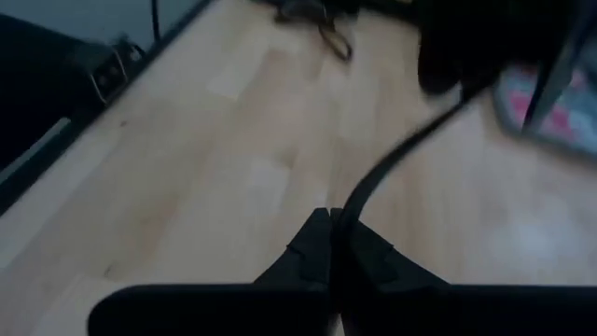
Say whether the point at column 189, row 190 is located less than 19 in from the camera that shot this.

Yes

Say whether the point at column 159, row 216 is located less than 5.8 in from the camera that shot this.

No

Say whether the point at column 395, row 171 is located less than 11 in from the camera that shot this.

No

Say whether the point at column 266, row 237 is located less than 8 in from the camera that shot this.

No

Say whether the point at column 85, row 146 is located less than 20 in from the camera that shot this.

Yes

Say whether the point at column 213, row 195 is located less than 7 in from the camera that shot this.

No

